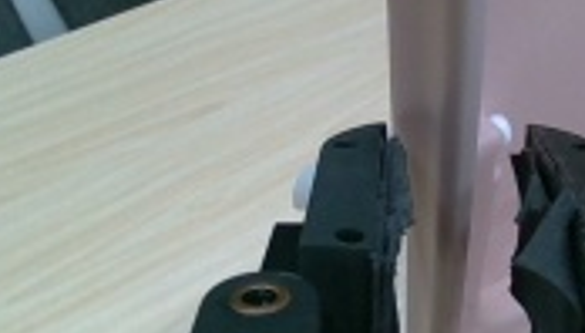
i need the depth for the spot at pixel (438, 173) Answer: Maybe 102 mm.
i need the depth for the spot at pixel (1, 277) Answer: 370 mm from the camera.
depth of the spot at pixel (136, 186) Answer: Roughly 400 mm from the viewpoint.
As seen in the photo, which lies farther from the camera: the spot at pixel (126, 200) or the spot at pixel (203, 38)? Answer: Farther: the spot at pixel (203, 38)
Let me know the depth of the spot at pixel (317, 284). Answer: Close to 78 mm.
